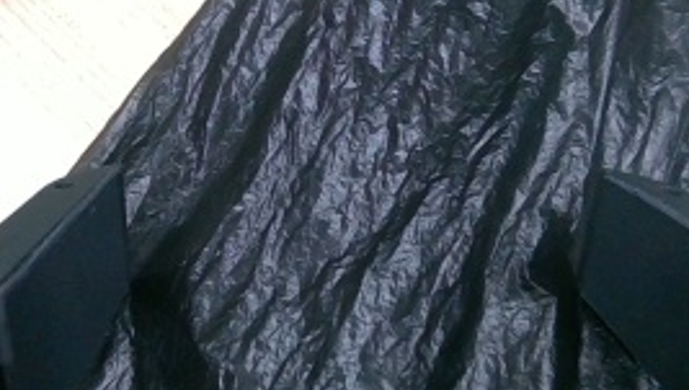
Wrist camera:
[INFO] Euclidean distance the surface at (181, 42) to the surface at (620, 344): 10.1 centimetres
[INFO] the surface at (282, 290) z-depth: 10.3 centimetres
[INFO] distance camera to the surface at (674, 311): 7.8 centimetres
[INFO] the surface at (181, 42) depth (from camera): 12.1 centimetres
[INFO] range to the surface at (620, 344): 9.0 centimetres
